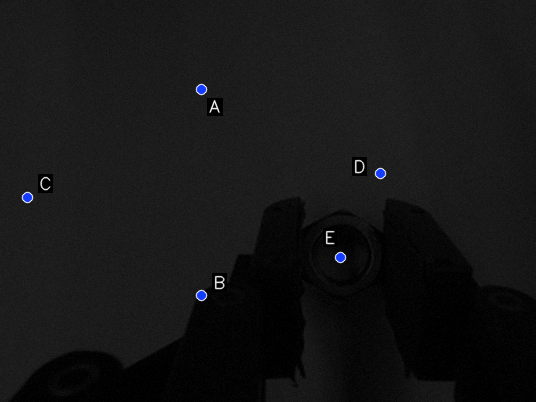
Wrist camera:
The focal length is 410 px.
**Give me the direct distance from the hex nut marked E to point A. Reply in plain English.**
It comes to 78 mm.

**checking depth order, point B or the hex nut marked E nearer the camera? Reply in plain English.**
Point B is closer.

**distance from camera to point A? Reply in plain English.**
140 mm.

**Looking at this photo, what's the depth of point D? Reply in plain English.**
About 120 mm from the camera.

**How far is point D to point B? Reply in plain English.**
Roughly 71 mm in a straight line.

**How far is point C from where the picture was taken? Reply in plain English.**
Close to 143 mm.

